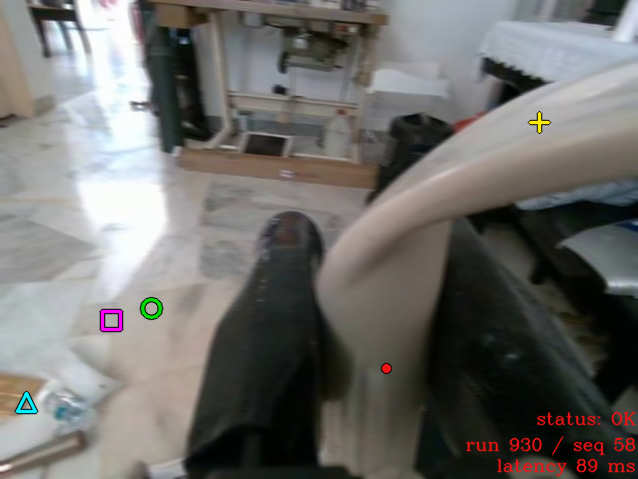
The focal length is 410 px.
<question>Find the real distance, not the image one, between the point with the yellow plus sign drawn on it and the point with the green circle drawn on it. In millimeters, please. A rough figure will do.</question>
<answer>approx. 1183 mm</answer>
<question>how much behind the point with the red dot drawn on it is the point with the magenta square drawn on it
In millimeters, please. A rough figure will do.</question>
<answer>approx. 1001 mm</answer>
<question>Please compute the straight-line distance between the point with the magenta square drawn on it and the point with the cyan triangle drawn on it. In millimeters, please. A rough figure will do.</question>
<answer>approx. 254 mm</answer>
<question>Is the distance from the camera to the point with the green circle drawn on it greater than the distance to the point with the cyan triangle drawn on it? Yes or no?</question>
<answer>yes</answer>
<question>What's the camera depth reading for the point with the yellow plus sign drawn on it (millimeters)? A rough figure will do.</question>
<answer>approx. 64 mm</answer>
